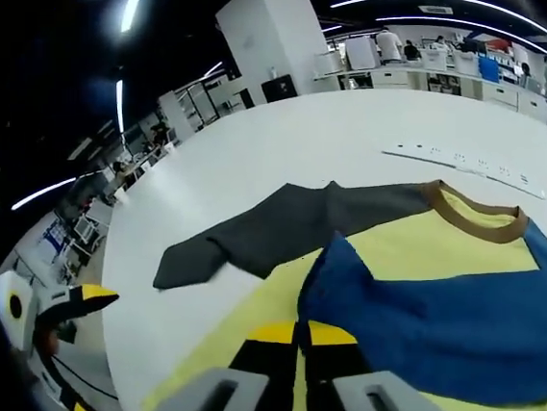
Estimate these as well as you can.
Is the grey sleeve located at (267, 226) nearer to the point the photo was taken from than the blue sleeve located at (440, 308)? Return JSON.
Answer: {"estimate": false}
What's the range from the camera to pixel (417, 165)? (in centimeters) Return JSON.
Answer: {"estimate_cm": 23.6}
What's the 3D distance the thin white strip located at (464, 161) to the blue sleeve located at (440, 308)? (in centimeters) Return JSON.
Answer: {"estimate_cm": 24.6}
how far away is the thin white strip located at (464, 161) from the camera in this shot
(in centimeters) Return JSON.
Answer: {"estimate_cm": 20.0}
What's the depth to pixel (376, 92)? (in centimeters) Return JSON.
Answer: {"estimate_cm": 63.6}
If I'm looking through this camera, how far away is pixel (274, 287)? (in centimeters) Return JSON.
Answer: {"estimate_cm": 17.3}
